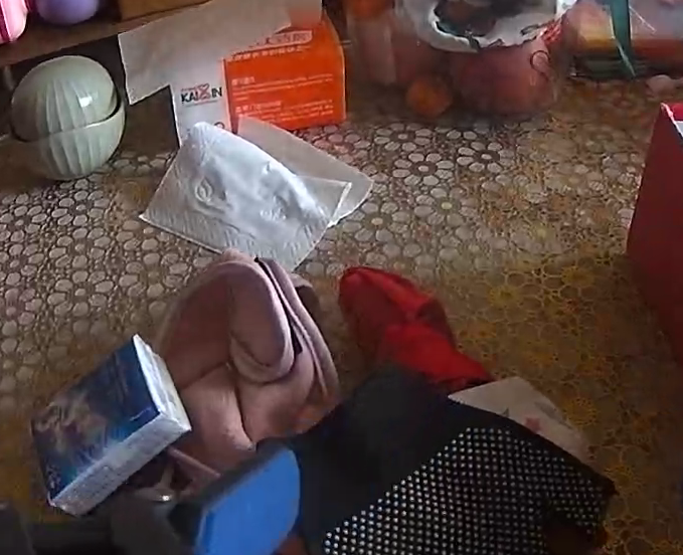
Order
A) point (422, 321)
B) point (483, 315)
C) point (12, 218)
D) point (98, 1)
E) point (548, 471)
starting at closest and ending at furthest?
point (548, 471) → point (422, 321) → point (483, 315) → point (12, 218) → point (98, 1)

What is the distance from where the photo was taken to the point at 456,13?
0.512 metres

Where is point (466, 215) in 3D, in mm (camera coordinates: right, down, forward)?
(78, -39, 469)

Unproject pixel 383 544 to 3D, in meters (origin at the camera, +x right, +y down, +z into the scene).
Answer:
(0.013, 0.098, 0.264)

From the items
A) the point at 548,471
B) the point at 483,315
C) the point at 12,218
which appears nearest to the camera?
the point at 548,471

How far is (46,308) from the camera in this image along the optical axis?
0.428 metres

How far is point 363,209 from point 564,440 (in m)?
0.228

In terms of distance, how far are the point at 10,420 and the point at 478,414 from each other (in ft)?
0.802

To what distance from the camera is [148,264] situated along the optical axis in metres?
0.452

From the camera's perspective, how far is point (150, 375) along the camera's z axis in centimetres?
32.2

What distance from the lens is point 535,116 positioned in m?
0.554

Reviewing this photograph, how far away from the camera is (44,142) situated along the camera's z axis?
18.91 inches

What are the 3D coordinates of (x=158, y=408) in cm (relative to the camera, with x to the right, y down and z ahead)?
(-7.9, 5.4, 30.8)

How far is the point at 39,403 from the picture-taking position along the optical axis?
14.80 inches

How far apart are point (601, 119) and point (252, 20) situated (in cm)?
27.4

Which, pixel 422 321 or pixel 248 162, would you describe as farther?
pixel 248 162

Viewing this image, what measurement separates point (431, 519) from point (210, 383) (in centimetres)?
12.6

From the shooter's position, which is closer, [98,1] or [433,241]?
[433,241]

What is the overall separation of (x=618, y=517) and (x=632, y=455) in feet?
0.117

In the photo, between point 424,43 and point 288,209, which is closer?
point 288,209

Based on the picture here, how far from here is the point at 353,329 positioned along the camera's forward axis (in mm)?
361

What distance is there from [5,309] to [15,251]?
5.4 centimetres

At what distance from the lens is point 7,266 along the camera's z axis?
0.459 metres
